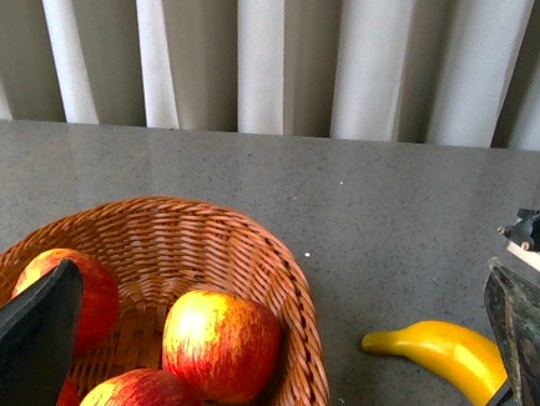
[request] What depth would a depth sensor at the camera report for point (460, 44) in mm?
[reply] 620 mm
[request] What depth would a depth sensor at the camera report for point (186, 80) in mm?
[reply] 642 mm
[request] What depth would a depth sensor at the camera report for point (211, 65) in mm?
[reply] 653 mm
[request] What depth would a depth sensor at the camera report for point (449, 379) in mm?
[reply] 373 mm
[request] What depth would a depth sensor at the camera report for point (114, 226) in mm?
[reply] 413 mm
